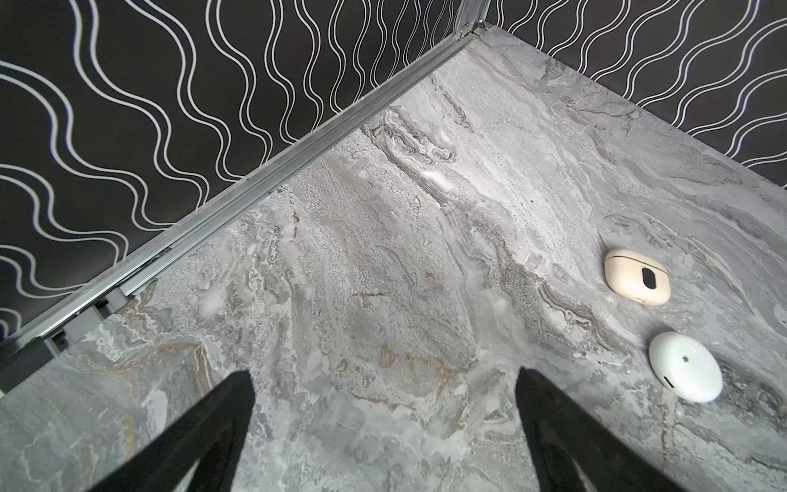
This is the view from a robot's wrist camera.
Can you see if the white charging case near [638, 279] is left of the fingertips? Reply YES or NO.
NO
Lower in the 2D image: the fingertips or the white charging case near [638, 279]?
the fingertips
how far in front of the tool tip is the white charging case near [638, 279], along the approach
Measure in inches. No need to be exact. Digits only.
6
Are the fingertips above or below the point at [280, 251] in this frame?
below
